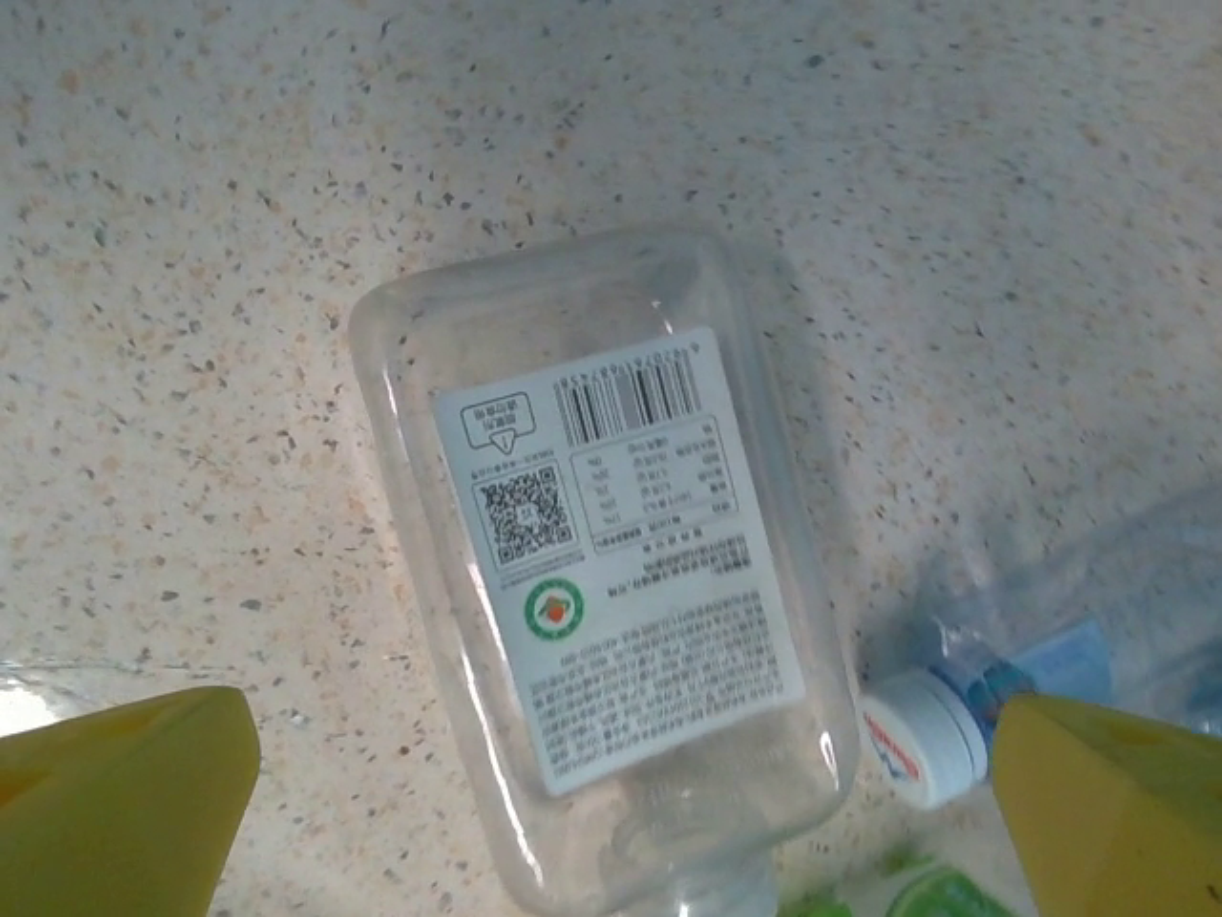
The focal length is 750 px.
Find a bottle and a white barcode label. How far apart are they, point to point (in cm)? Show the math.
Bottle: pixel (583, 453), depth ≈ 15.0 cm
White barcode label: pixel (604, 491), depth ≈ 15.2 cm
Offset across the image ≈ 0.9 cm
Depth offset = 15.2 − 15.0 = 0.2 cm
Total distance = √(offset across the image² + depth offset²) = √(0.9² + 0.2²) = 0.9 cm
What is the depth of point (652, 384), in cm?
15.3
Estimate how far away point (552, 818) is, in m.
0.202
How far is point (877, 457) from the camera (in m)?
0.225
